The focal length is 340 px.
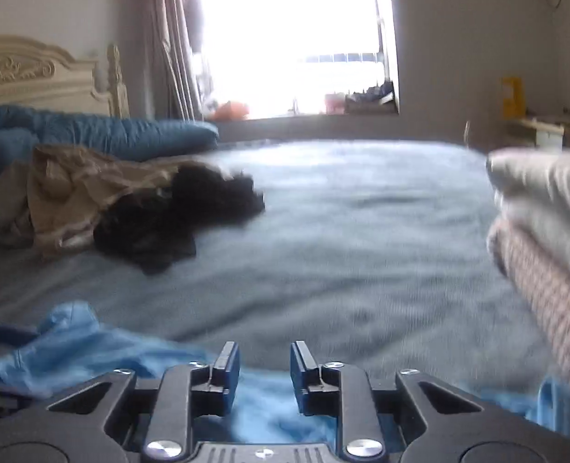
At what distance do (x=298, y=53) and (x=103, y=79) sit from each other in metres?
1.583

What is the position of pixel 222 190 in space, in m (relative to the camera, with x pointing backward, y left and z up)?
(-0.612, 0.111, 0.075)

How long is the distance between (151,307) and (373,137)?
2085 millimetres

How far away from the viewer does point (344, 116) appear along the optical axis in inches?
85.25

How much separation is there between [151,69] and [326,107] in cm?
129.7

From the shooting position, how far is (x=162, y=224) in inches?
20.55

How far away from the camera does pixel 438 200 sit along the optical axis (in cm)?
59.9

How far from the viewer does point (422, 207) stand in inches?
22.35

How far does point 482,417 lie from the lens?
0.060m

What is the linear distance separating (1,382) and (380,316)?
0.967 ft

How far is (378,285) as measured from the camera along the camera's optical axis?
0.336 m

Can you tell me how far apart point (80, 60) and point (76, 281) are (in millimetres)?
1736

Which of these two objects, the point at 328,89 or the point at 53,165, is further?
the point at 328,89

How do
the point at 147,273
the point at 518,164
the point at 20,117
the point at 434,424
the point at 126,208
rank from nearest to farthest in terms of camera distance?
the point at 434,424, the point at 518,164, the point at 147,273, the point at 126,208, the point at 20,117

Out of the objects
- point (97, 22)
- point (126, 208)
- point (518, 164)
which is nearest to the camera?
point (518, 164)

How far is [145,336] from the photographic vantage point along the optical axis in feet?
0.899

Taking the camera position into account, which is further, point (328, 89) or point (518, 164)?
point (328, 89)

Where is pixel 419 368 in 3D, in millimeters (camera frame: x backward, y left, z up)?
(-216, -96, -94)

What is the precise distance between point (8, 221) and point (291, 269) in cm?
65.7

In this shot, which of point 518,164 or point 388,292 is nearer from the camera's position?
point 518,164

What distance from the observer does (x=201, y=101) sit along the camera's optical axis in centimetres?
236.7

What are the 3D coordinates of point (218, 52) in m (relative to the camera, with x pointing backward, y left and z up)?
(-2.560, 0.529, 1.508)

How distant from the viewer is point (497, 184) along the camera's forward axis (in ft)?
1.080
